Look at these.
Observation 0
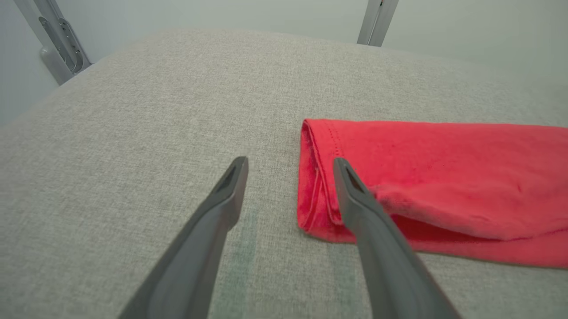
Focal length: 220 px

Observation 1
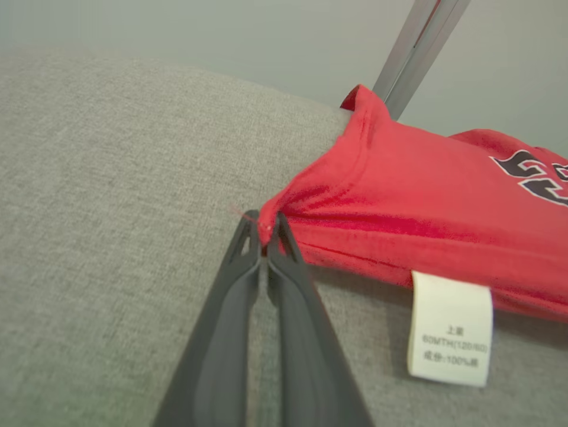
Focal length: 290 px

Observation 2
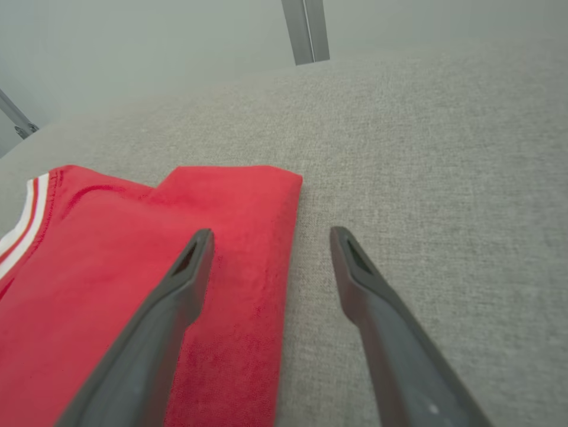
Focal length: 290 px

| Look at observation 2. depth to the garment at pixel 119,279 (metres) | 0.128 |
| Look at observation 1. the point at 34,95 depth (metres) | 0.155 |
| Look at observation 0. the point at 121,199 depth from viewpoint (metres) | 0.133 |
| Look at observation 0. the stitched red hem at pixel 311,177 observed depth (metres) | 0.146 |
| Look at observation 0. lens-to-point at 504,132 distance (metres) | 0.173 |
